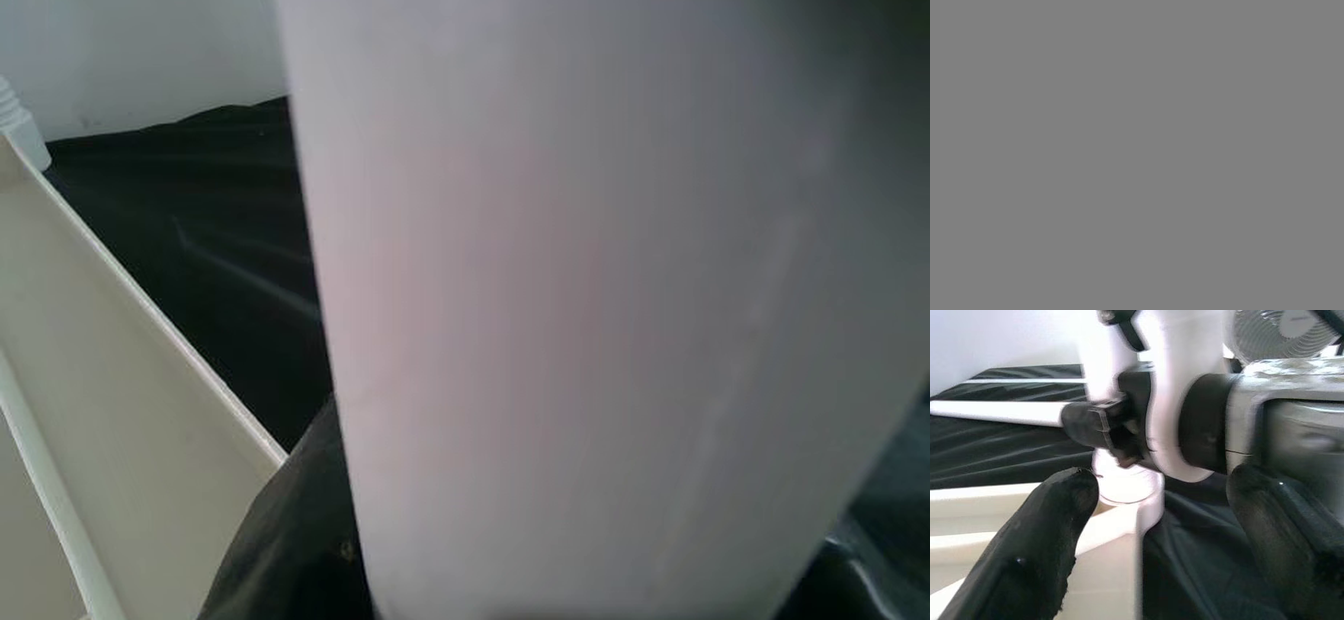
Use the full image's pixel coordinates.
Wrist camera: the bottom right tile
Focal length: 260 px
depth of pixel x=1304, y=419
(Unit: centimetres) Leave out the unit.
7.6
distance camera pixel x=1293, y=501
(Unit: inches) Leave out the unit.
2.5
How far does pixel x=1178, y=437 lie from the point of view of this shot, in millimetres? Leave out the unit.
111
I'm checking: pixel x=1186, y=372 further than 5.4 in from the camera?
no
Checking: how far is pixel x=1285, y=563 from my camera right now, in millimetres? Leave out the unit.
64
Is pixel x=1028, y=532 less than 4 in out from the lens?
yes
